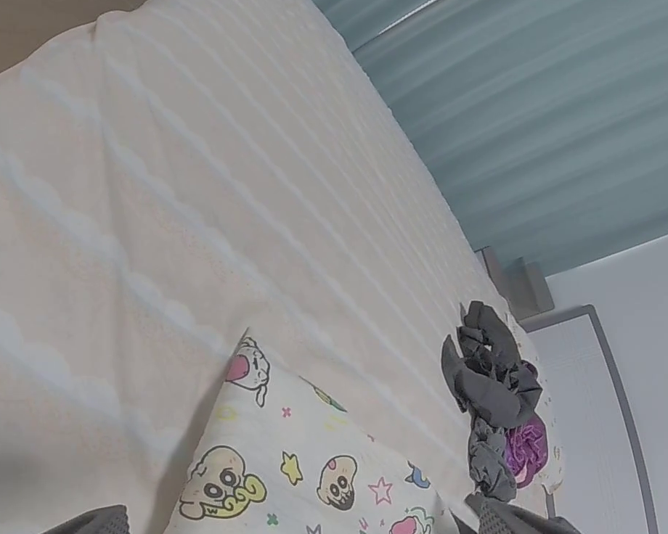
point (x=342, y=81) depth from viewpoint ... 84.1 centimetres.
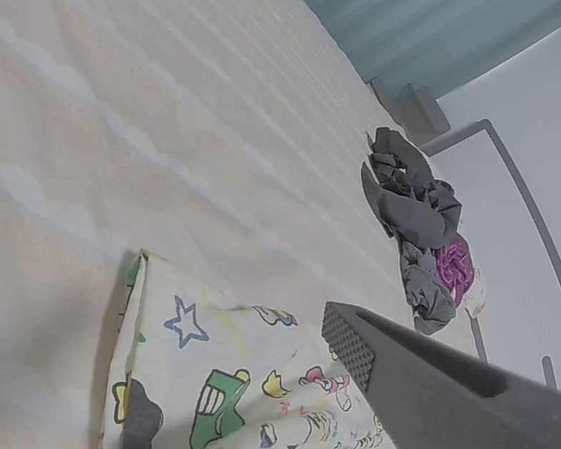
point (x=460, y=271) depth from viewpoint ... 93.8 centimetres.
